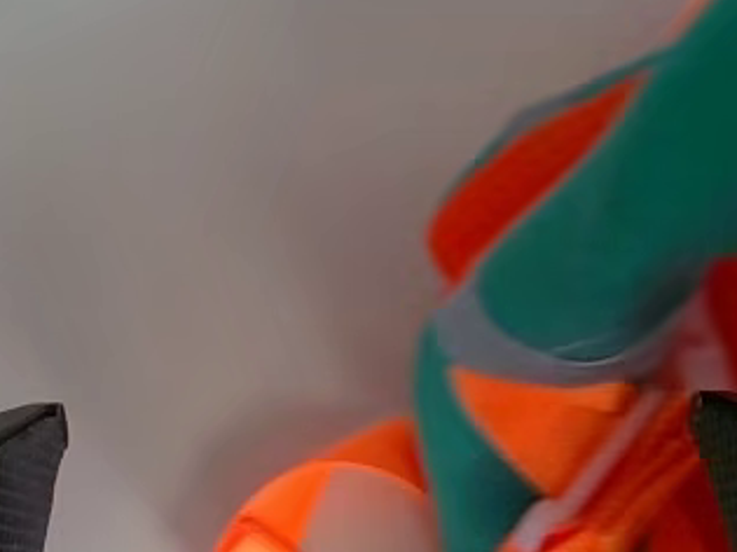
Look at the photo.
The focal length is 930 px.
the surface at (696, 223) distance from the surface at (574, 539) ... 5.0 centimeters
the surface at (602, 485) distance from lens ... 11.9 centimeters
the surface at (630, 307) depth ... 10.1 centimeters
the surface at (565, 366) compared to the surface at (696, 223), nearer ... The surface at (696, 223)
the surface at (22, 546) camera distance ... 8.5 centimeters
the surface at (574, 539) camera depth ... 12.0 centimeters
lens-to-surface at (518, 433) distance ... 12.3 centimeters
